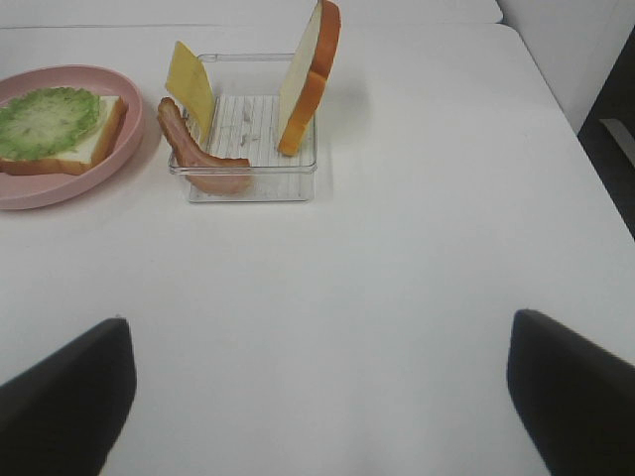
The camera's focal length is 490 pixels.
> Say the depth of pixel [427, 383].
360mm.
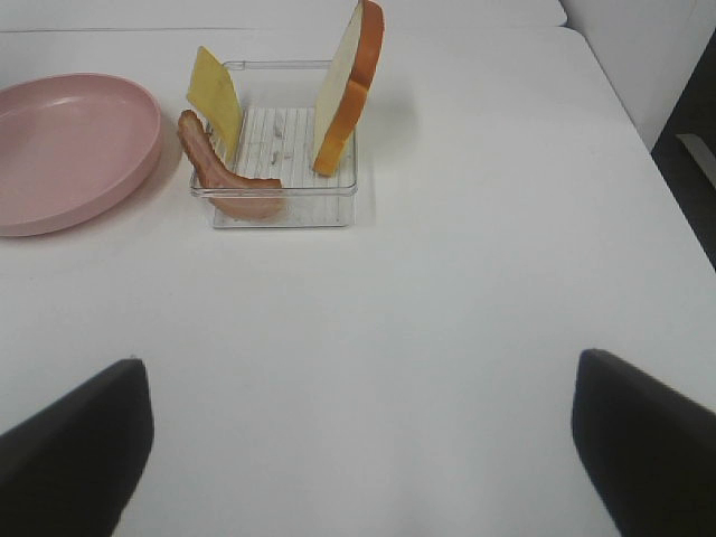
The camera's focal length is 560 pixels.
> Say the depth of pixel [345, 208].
466mm.
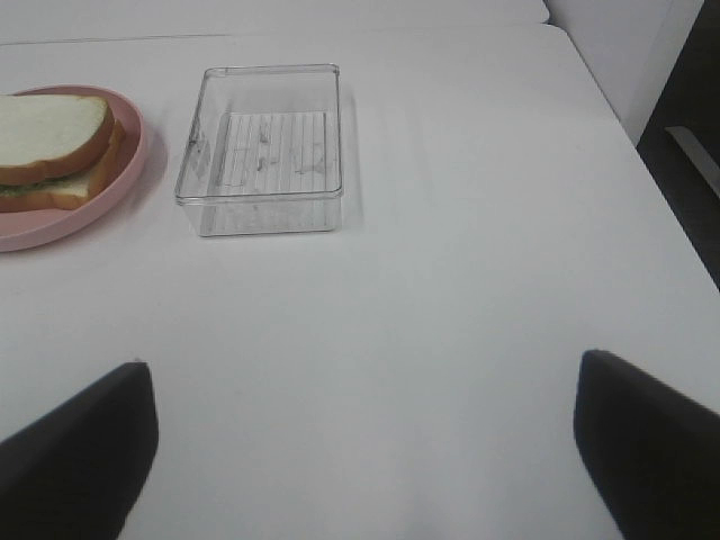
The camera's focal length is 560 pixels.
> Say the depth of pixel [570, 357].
397mm.
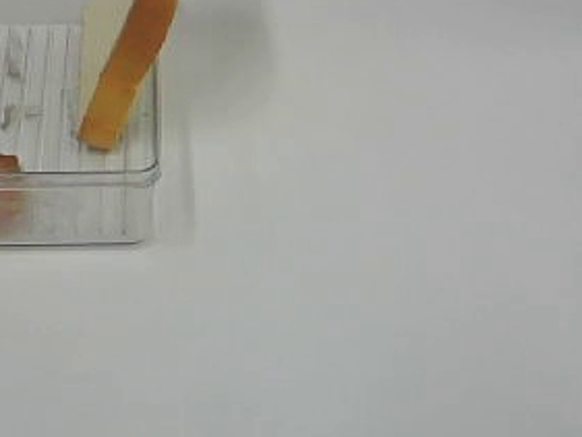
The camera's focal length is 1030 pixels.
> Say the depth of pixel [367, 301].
463mm.
